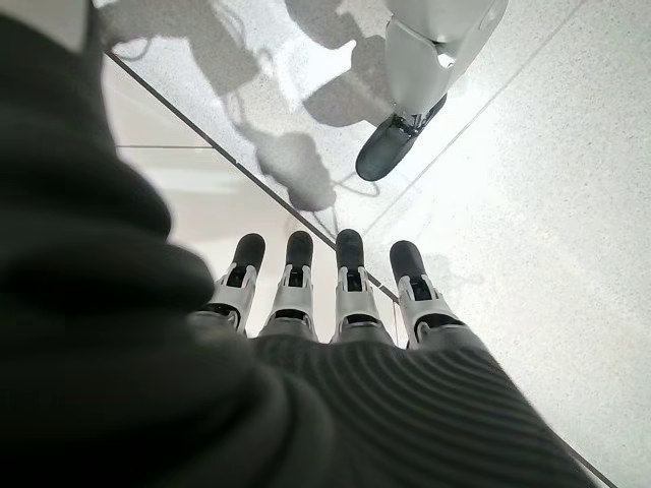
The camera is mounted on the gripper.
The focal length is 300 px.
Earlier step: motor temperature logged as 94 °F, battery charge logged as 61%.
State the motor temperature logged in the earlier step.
94 °F
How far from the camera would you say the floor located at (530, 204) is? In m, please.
0.540
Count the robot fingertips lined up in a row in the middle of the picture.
four
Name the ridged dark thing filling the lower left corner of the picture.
black ribbed rubber-like sleeve
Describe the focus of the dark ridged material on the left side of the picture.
blurry, out of focus
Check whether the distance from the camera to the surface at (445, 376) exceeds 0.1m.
No.
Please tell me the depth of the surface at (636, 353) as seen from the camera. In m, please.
0.585
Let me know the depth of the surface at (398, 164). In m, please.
0.553
